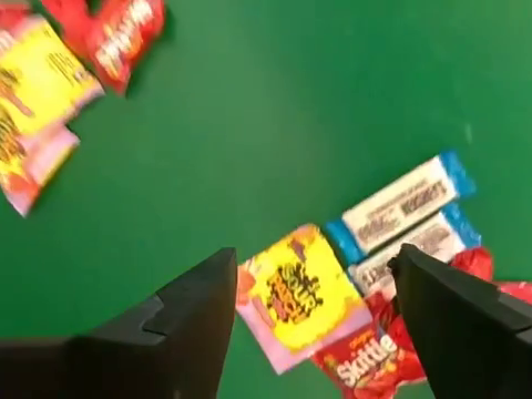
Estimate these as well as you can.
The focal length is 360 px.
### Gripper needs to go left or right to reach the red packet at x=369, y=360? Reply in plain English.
Easy: right.

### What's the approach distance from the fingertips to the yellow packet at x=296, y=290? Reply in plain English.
About 114 millimeters along the axis.

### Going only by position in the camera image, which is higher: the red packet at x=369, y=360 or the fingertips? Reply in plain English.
In the camera image, the fingertips appear higher than the red packet at x=369, y=360.

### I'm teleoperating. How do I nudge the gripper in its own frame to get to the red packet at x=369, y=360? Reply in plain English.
Move the gripper 44 millimeters right, 127 millimeters down and 89 millimeters forward.

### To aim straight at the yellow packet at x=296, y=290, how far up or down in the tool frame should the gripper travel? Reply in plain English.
You need 90 millimeters down.

